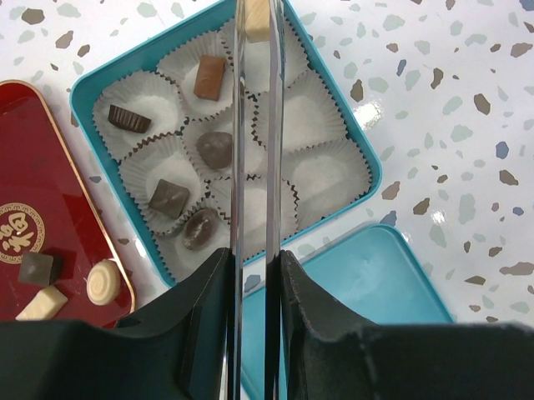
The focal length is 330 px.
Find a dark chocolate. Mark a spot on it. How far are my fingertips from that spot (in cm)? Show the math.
Where the fingertips would meet: at (254, 256), depth ≈ 14.8 cm
Dark chocolate: at (169, 197), depth ≈ 27.4 cm
Forward = object depth - fingertip depth = 27.4 - 14.8 = 12.6 cm
Right of the fingertips ≈ -7.8 cm
Down from the fingertips ≈ -2.8 cm
Distance = √(forward² + right² + down²) = √(12.6² + (-7.8)² + (-2.8)²) = 15.1 cm
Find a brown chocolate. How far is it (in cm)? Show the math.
Position in the image: (210, 72)
Edges: (205, 98), (214, 56)
Apparent size = √((214 - 205)² + (98 - 56)²) = 43 px
Actual size ≈ 3.6 cm
Distance from the camera = focal length × actual size / apparent size = 330 × 3.6 / 43 = 27.6 cm
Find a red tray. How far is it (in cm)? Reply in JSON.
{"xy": [48, 216], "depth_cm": 29.4}
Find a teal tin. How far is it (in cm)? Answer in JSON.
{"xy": [143, 57], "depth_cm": 26.2}
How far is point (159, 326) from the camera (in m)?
0.066
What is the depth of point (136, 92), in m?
0.284
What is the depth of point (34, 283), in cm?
27.4
